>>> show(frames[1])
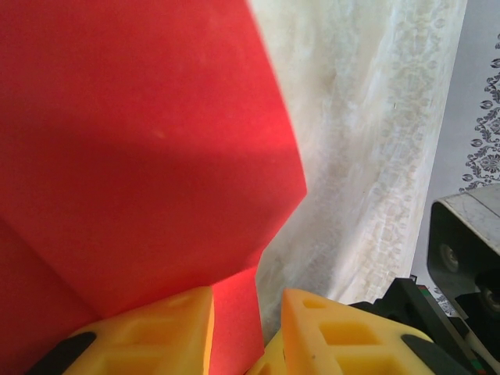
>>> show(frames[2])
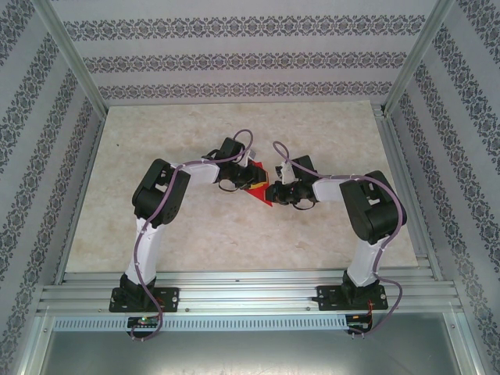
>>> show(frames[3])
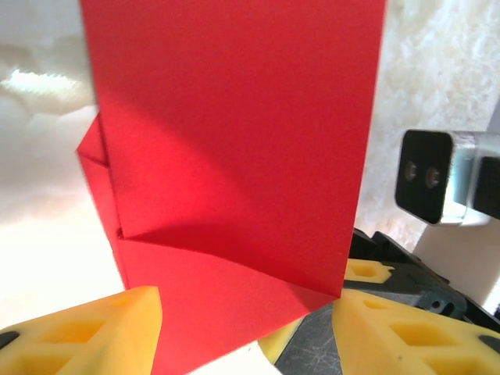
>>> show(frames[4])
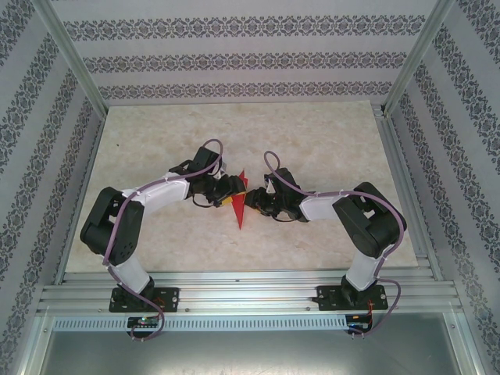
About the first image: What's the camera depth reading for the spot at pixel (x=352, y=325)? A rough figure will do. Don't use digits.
three inches

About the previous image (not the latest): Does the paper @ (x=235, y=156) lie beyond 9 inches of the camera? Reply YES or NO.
NO

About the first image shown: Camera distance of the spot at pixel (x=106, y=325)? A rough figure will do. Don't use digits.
three inches

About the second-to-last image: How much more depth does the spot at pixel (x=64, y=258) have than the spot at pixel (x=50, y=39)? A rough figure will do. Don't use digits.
one inch

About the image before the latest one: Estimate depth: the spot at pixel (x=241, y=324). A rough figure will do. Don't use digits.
four inches

